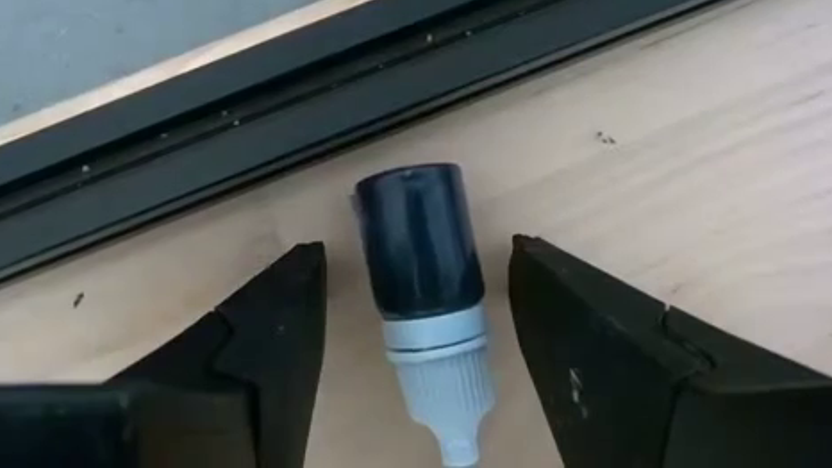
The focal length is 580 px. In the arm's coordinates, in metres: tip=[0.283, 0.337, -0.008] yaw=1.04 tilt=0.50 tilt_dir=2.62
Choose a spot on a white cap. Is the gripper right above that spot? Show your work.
White cap: at (436, 345)
Spot straight below the gripper: (413, 253)
Offset right in the image ≈ 0.001 m
Offset up in the image ≈ -0.013 m
Image right, in the arm's axes = (cos(yaw), sin(yaw)) = (cos(1.04), sin(1.04)) = (0.506, 0.862)
Image up, in the arm's axes = (-sin(yaw), cos(yaw)) = (-0.862, 0.506)
Move = offset right · image right + offset up · image up = 0.001 · (0.506, 0.862) + (-0.013) · (-0.862, 0.506) = (0.012, -0.006) m
Goal = tip + move = (0.283, 0.337) + (0.012, -0.006) = (0.295, 0.331) m
Length of the move = √(0.012² + (-0.006)²) = 0.013 m
Lined up (within 0.02 m)? 0.013 < 0.02, so yes
